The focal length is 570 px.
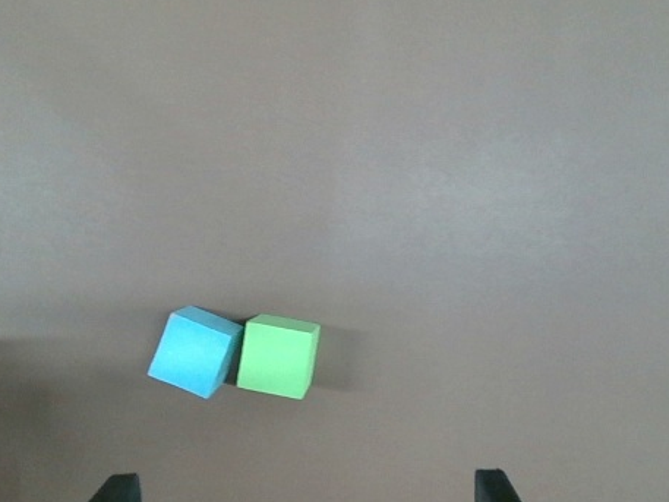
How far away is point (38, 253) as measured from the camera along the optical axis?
56.8cm

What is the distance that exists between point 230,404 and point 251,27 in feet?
1.22

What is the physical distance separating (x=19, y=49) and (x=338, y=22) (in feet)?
1.03

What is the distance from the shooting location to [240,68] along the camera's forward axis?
0.56 m

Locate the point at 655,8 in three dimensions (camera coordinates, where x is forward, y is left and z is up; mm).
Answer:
(538, -306, 232)

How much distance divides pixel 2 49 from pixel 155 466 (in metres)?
0.44

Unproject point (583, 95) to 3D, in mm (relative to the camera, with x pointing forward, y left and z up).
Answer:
(542, -239, 149)

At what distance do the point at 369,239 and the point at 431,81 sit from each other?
0.536ft

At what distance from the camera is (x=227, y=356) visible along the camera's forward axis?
510 mm

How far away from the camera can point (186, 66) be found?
0.56m

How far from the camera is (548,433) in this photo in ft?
1.79

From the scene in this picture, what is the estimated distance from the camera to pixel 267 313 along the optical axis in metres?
0.56

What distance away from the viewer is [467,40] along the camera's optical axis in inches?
21.56

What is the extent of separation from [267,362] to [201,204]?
0.17 m

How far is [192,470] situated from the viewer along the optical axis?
56.2 centimetres

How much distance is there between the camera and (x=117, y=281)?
0.56 meters

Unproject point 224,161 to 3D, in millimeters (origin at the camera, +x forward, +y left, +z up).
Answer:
(560, 107, 87)

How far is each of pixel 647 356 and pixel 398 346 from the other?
9.59 inches
